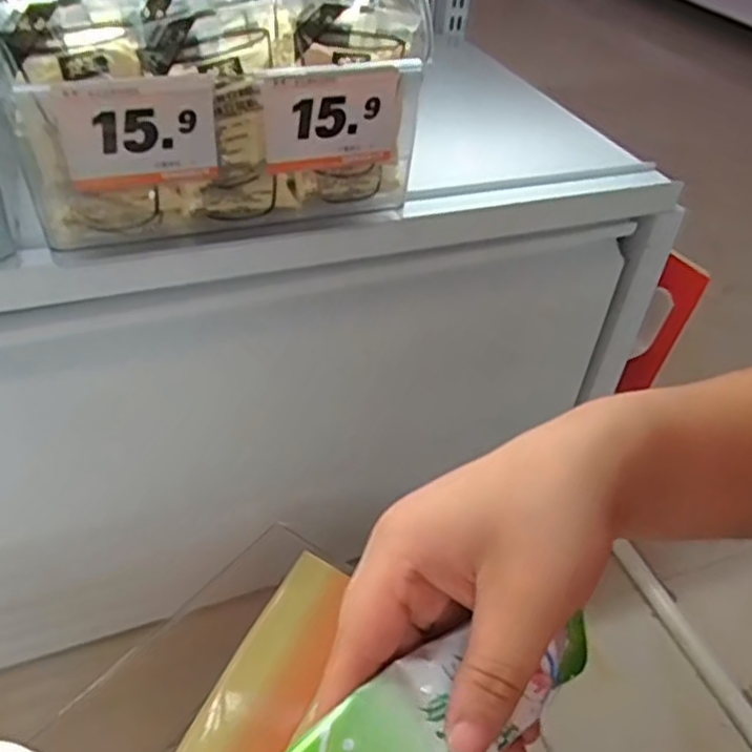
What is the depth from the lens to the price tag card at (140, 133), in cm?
39.2
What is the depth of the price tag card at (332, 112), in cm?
42.7
